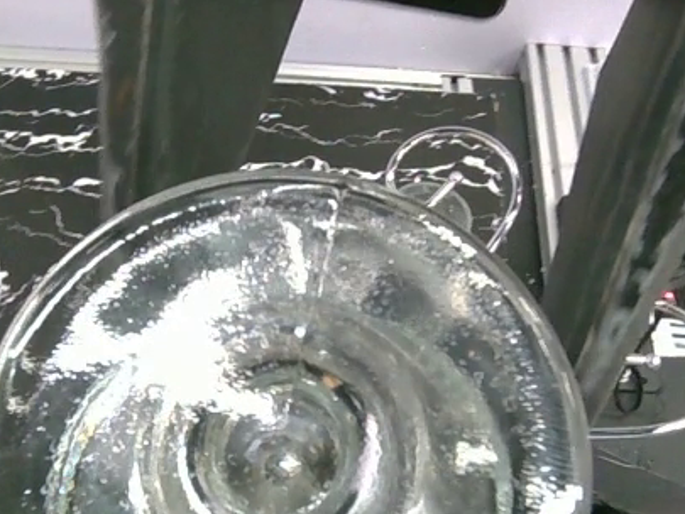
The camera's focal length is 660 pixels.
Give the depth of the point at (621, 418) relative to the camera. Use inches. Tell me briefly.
That's 22.5 in.

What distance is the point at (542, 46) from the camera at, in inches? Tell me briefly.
It's 31.1 in away.

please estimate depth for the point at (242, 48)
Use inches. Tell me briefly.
Somewhere near 4.1 in.

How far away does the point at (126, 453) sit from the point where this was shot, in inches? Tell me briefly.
2.4 in.

